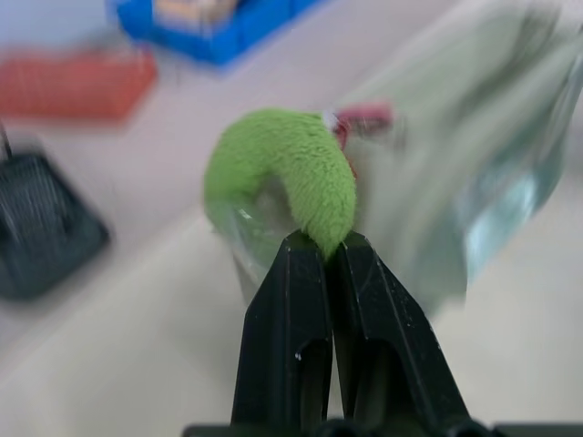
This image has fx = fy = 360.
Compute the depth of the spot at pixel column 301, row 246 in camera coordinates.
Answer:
8.1 centimetres.
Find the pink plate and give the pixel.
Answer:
This photo doesn't show any pink plate.
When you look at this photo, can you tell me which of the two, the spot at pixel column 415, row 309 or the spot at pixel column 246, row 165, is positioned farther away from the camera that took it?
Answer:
The spot at pixel column 246, row 165.
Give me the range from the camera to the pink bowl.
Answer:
The camera can't see the pink bowl from here.
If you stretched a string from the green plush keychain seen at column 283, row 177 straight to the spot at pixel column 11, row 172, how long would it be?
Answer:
37.9 centimetres.
